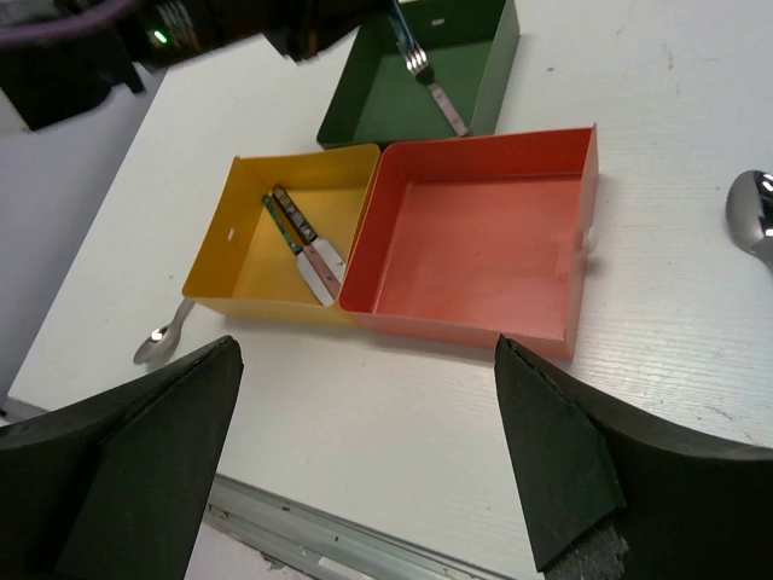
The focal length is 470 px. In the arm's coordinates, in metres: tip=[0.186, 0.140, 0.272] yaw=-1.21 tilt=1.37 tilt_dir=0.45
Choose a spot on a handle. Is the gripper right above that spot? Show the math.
Handle: at (307, 235)
Where the gripper would land: (525, 459)
Gap right in the picture ~ -0.211 m
Gap up in the picture ~ 0.255 m
Picture right, in the arm's axes = (cos(yaw), sin(yaw)) = (cos(-1.21), sin(-1.21)) = (0.353, -0.936)
Picture up, in the arm's axes = (-sin(yaw), cos(yaw)) = (0.936, 0.353)
Move = gap right * picture right + gap up * picture up = -0.211 * (0.353, -0.936) + 0.255 * (0.936, 0.353) = (0.164, 0.288) m
Goal = tip + move = (0.186, 0.140) + (0.164, 0.288) = (0.350, 0.428) m
Length of the move = sqrt(0.164**2 + 0.288**2) = 0.331 m
Lined up (within 0.02 m)? 0.331 >= 0.02, so no
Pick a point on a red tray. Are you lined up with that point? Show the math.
Red tray: at (471, 254)
Where the gripper would land: (525, 459)
Gap right in the picture ~ -0.026 m
Gap up in the picture ~ 0.188 m
Picture right, in the arm's axes = (cos(yaw), sin(yaw)) = (cos(-1.21), sin(-1.21)) = (0.353, -0.936)
Picture up, in the arm's axes = (-sin(yaw), cos(yaw)) = (0.936, 0.353)
Move = gap right * picture right + gap up * picture up = -0.026 * (0.353, -0.936) + 0.188 * (0.936, 0.353) = (0.167, 0.091) m
Goal = tip + move = (0.186, 0.140) + (0.167, 0.091) = (0.353, 0.231) m
Length of the move = sqrt(0.167**2 + 0.091**2) = 0.190 m
Lined up (within 0.02 m)? 0.190 >= 0.02, so no
